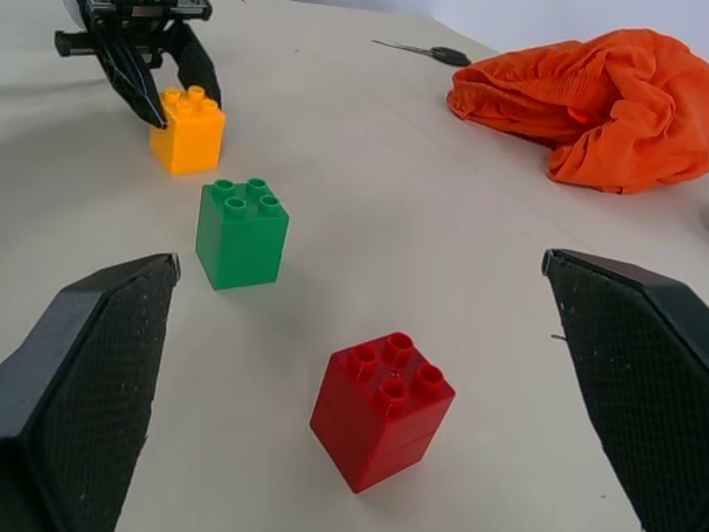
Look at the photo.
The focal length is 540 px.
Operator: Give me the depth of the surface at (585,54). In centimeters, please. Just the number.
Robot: 48.2
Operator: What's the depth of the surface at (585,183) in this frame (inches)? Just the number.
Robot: 18.1
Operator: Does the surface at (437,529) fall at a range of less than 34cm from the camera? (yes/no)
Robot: Yes
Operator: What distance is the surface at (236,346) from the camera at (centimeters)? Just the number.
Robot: 22.3
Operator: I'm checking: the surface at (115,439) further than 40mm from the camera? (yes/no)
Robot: Yes
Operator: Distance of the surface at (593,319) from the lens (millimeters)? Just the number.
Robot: 88
